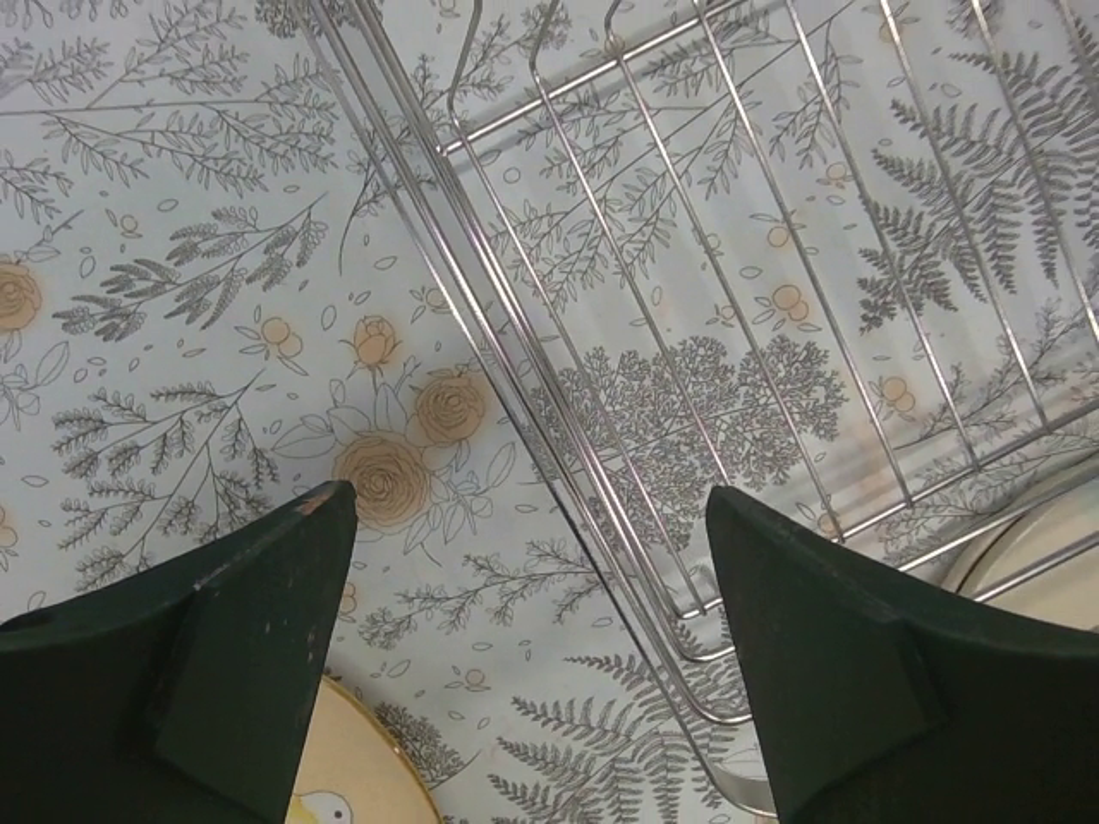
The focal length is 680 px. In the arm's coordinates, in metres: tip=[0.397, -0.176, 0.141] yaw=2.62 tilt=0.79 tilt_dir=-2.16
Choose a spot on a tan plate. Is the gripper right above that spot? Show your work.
Tan plate: pixel (356, 780)
Where the gripper would land: (514, 434)
Gap right in the image: about -0.066 m
Gap up in the image: about -0.143 m
Image right, in the arm's axes = (cos(yaw), sin(yaw)) = (cos(2.62), sin(2.62)) = (-0.867, 0.498)
Image up, in the arm's axes = (-sin(yaw), cos(yaw)) = (-0.498, -0.867)
Move = gap right * image right + gap up * image up = -0.066 * (-0.867, 0.498) + (-0.143) * (-0.498, -0.867) = (0.128, 0.091) m
Goal = tip + move = (0.397, -0.176) + (0.128, 0.091) = (0.525, -0.085) m
Length of the move = sqrt(0.128^2 + 0.091^2) = 0.157 m
Lined up (within 0.02 m)? 0.157 >= 0.02, so no
